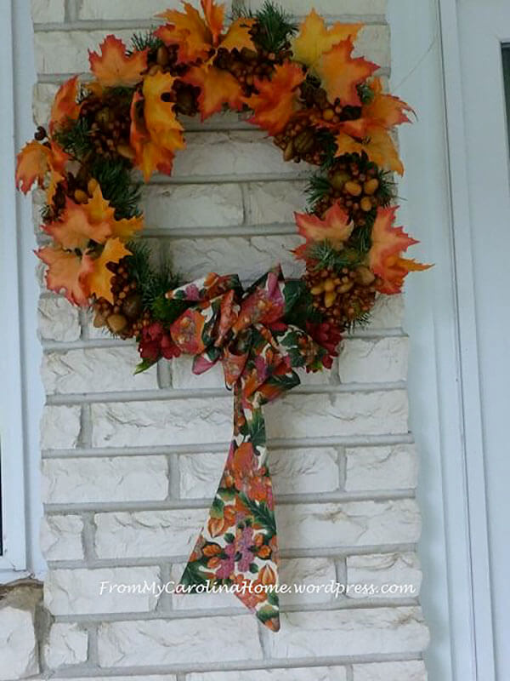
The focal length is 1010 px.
Operator: how far away is the bow tail from the camera in this shot
A rough figure will do.
Robot: approx. 1.5 meters
Operator: How much distance separates the camera from the yellow maple leaf located at (320, 38)? A rough figure will do.
Robot: approx. 1.5 meters
Operator: Give me the direct distance from the bow tail located at (240, 521) to the maple leaf located at (390, 252). A rough figure will do.
Robot: approx. 0.4 meters
Operator: What's the distance to the spot at pixel (362, 112) from the camera position? A rough figure will do.
Robot: approx. 1.5 meters
